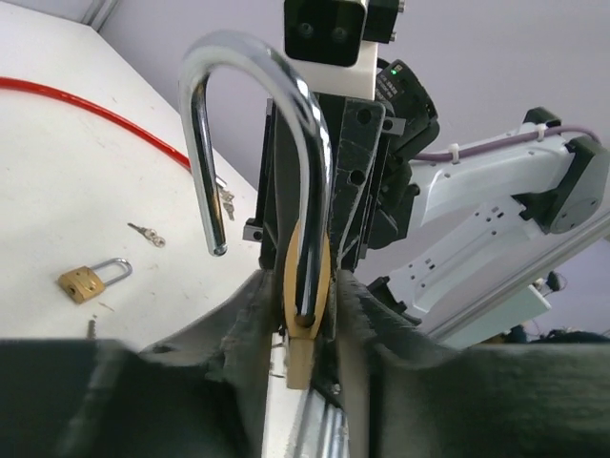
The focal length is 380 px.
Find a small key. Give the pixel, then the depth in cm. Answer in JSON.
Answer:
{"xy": [148, 235], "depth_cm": 45.0}

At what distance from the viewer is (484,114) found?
70.7 centimetres

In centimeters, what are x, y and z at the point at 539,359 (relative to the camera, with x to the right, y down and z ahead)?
(2.1, 1.1, 3.3)

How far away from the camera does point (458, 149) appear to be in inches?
14.40

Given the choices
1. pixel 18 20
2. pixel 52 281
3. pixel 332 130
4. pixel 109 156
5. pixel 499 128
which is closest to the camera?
pixel 332 130

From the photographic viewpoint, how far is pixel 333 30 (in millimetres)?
190

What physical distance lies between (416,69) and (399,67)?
487 millimetres

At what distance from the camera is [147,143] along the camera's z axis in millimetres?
597

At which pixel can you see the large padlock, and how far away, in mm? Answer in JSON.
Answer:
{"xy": [303, 320], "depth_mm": 122}

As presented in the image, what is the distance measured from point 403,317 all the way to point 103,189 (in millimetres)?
418

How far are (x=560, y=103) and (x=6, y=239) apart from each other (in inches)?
33.38

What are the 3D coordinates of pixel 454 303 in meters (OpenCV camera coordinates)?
(0.321, 0.153, 0.803)

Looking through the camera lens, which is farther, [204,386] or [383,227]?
[383,227]

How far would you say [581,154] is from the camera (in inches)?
14.31

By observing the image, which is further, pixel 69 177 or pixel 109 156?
pixel 109 156

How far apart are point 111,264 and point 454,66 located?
66.3cm

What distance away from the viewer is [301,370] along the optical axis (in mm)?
131

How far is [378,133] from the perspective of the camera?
0.193 meters

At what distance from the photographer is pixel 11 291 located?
29.3 centimetres
